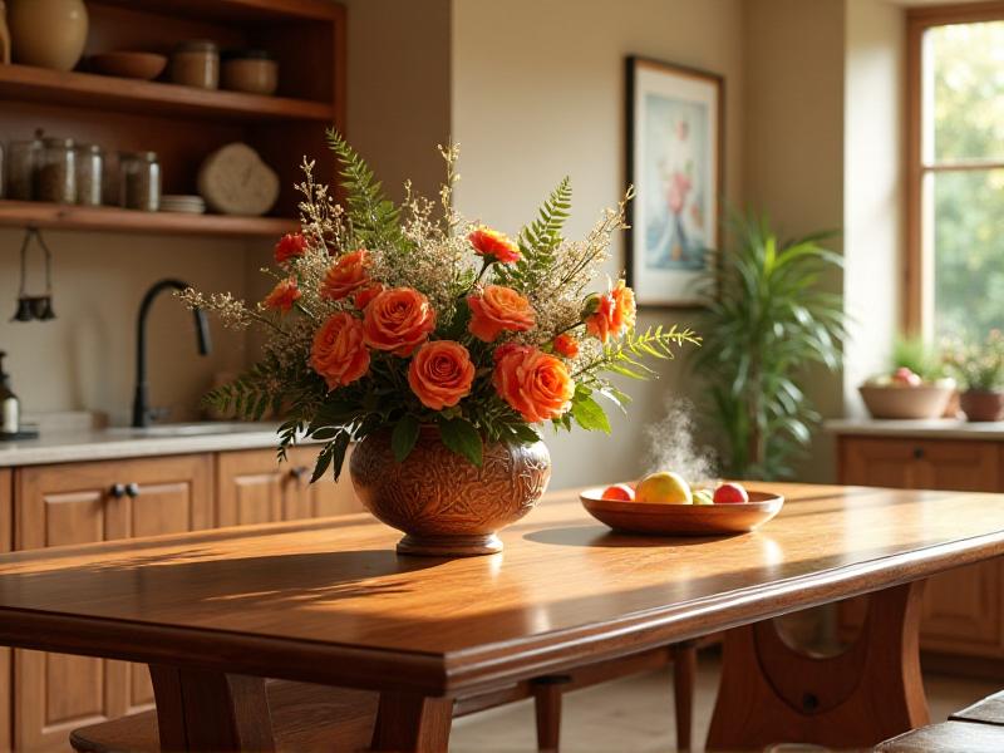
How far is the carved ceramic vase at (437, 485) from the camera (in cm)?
239.6
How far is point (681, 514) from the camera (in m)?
2.69
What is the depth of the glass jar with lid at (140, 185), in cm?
447.3
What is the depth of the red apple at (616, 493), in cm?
287.5
